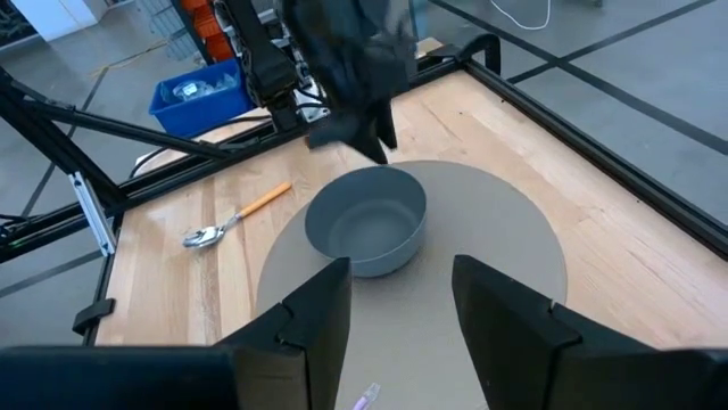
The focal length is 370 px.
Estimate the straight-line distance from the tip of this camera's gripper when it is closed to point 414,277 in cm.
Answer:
35.1

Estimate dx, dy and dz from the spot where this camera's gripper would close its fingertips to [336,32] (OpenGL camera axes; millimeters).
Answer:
(-39, 176, -221)

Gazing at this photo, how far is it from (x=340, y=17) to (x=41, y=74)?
591.6cm

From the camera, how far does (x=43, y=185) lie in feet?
9.321

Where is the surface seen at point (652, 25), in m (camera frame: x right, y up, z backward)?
(1.743, 1.108, -2.223)

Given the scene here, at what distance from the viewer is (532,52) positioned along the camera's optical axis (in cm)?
235.2

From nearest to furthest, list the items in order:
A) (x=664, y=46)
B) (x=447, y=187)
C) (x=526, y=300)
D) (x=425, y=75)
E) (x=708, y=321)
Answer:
(x=526, y=300)
(x=708, y=321)
(x=447, y=187)
(x=425, y=75)
(x=664, y=46)

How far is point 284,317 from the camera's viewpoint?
0.067m

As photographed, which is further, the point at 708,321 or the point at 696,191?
the point at 696,191

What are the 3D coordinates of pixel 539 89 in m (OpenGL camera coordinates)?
(0.974, 0.663, -2.064)

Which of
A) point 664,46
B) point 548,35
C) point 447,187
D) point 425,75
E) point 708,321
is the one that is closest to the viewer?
point 708,321

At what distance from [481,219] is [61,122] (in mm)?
666

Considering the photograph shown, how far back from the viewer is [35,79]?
4363 mm

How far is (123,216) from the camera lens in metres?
0.705

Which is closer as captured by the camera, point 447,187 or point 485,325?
point 485,325

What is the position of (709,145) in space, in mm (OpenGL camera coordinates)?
(1423, 256, -1514)

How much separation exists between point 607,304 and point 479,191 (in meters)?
0.209

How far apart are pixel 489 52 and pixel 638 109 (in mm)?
1467

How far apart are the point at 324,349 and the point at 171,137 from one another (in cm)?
70.8

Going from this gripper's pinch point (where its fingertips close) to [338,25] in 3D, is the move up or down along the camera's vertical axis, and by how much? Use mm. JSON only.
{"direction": "up", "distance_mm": 177}

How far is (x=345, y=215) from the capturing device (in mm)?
525

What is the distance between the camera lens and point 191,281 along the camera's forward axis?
0.541 m

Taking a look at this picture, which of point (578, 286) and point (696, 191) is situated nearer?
point (578, 286)

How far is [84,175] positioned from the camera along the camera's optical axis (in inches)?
25.41

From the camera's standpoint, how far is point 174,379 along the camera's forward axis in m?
0.035

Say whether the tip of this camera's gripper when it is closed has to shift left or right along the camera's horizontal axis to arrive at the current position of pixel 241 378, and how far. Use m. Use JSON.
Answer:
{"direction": "left", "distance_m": 0.023}

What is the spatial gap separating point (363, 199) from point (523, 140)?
267 mm
